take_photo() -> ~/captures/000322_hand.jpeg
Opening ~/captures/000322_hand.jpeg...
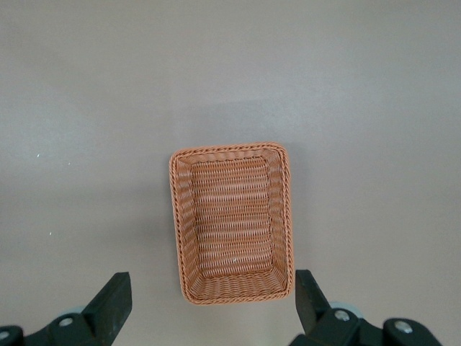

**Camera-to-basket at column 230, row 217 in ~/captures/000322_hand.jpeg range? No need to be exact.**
About 0.64 metres.

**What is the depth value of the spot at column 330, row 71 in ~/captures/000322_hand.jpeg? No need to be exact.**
About 0.60 metres.

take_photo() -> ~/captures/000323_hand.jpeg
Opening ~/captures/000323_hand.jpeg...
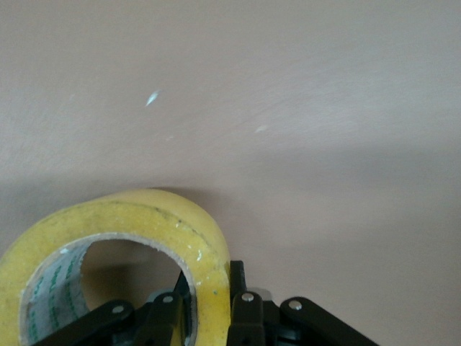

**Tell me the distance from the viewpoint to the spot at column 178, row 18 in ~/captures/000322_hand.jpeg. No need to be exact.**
About 0.59 metres.

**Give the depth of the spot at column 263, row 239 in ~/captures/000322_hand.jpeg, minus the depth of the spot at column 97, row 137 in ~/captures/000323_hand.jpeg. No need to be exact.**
0.47 metres.

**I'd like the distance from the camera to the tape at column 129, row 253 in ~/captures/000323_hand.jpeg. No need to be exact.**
About 0.18 metres.

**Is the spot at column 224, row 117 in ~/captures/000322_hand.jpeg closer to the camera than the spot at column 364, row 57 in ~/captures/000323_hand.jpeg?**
No.

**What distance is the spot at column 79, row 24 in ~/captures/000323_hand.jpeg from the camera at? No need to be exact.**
About 0.16 metres.

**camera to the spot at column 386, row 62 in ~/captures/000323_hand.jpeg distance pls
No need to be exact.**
About 0.18 metres.

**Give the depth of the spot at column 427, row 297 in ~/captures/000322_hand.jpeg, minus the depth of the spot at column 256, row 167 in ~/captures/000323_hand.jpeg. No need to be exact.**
0.48 metres.

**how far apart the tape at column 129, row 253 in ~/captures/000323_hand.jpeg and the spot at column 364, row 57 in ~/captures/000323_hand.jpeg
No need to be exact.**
About 0.20 metres.

